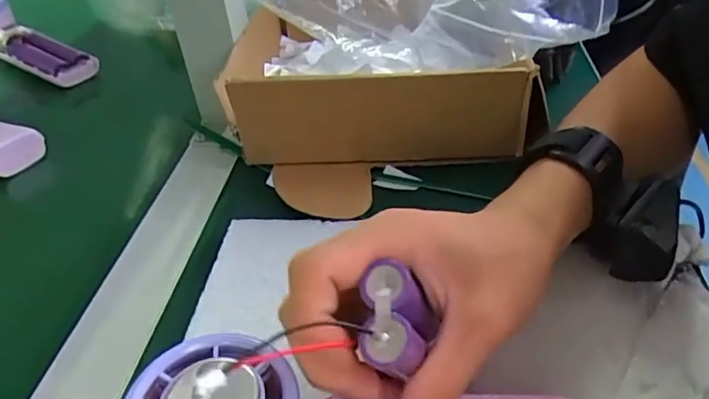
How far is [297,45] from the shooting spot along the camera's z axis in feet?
1.633

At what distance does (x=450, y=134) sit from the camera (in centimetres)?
36.9

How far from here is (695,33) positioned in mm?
303

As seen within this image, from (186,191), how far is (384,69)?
173 mm

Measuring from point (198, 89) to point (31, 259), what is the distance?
0.372m

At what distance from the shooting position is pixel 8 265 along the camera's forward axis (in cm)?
66.5

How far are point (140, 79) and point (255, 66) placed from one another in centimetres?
40.3

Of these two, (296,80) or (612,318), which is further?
(296,80)

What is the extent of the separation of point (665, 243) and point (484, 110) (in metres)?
0.148

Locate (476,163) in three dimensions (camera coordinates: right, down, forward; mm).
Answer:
(89, -26, 377)

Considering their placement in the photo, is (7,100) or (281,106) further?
(7,100)

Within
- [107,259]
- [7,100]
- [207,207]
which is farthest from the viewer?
[107,259]

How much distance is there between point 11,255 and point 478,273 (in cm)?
62.3

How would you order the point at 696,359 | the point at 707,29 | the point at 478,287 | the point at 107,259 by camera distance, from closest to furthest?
the point at 478,287 < the point at 696,359 < the point at 707,29 < the point at 107,259

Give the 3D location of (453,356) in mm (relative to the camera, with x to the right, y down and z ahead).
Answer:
(37, 56, 195)

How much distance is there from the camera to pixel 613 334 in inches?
10.09

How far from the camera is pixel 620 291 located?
27.5 cm

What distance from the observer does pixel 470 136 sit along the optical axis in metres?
0.370

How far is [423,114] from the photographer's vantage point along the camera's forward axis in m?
0.357

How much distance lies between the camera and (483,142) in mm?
372

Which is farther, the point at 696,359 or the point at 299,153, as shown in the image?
the point at 299,153

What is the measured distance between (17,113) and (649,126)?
588mm

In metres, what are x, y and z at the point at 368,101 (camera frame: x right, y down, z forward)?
(0.010, -0.064, 0.349)
